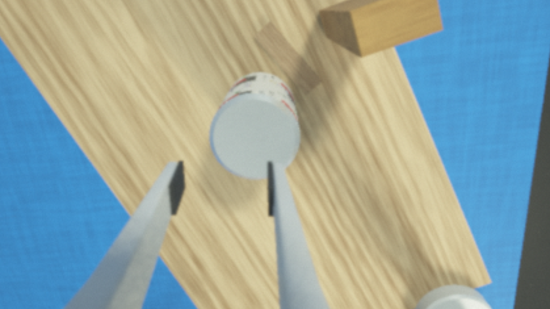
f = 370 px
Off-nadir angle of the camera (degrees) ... 21
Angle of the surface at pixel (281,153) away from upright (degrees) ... 90
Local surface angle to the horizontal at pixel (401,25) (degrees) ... 0
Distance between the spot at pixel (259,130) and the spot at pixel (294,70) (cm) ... 11
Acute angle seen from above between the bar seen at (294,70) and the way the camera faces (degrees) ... 43
